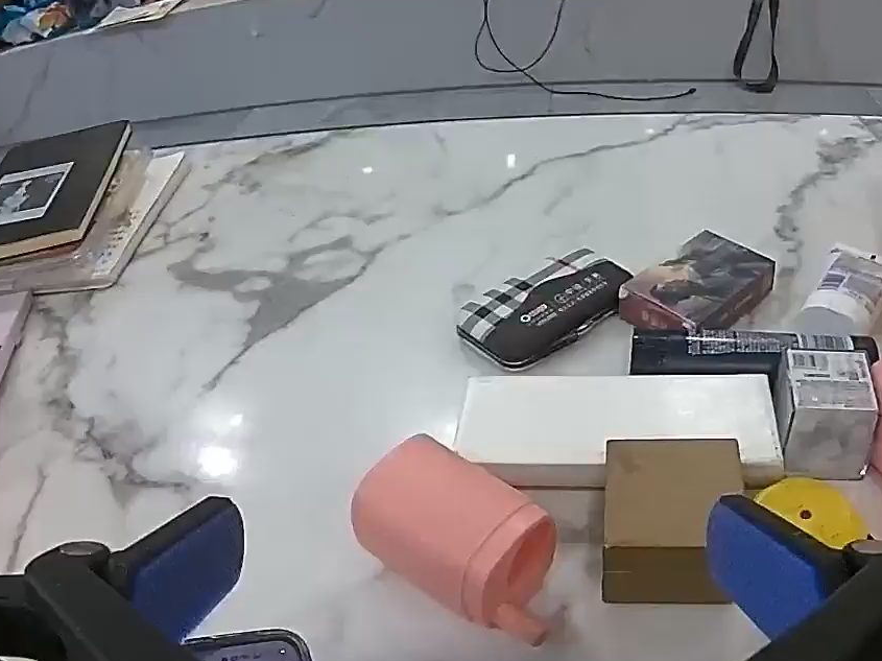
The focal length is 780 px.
Point to a pink round bottle, then give the depth in inches.
=> 451,527, 11.7 in
Depth estimate for the brown cardboard box, please. (in inches)
=> about 11.7 in
